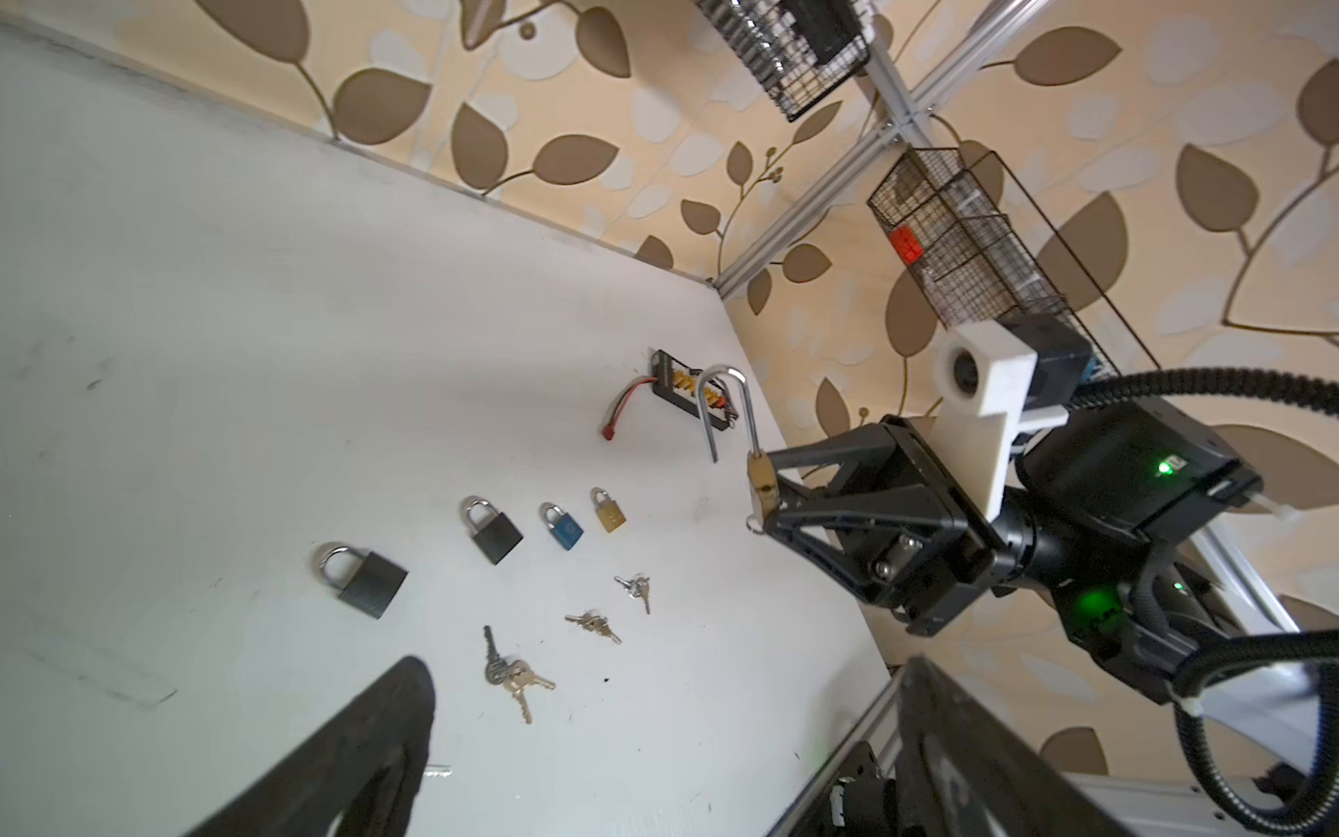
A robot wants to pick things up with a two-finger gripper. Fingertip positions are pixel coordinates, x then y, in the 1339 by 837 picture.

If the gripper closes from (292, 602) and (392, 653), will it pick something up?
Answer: No

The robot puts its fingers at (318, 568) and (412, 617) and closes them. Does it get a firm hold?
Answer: Yes

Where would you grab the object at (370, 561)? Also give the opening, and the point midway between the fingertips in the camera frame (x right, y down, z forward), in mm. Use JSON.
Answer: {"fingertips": [[335, 566], [407, 605]], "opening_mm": 51, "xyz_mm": [-201, 107, 316]}

